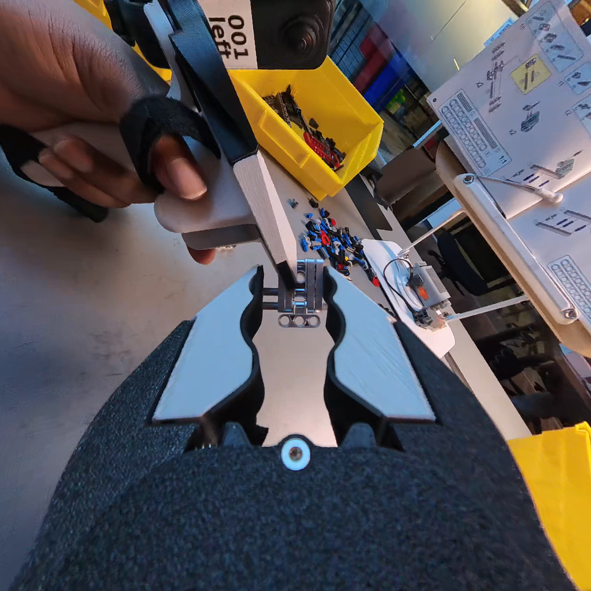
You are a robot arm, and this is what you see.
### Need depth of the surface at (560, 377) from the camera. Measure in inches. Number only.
55.6

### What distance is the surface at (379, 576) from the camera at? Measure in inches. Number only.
1.5

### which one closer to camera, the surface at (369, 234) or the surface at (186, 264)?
surface at (186, 264)

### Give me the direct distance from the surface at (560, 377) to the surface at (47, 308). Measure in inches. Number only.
84.1

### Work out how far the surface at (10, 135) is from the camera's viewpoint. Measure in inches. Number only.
5.1

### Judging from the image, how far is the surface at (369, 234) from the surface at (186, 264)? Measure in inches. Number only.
13.9

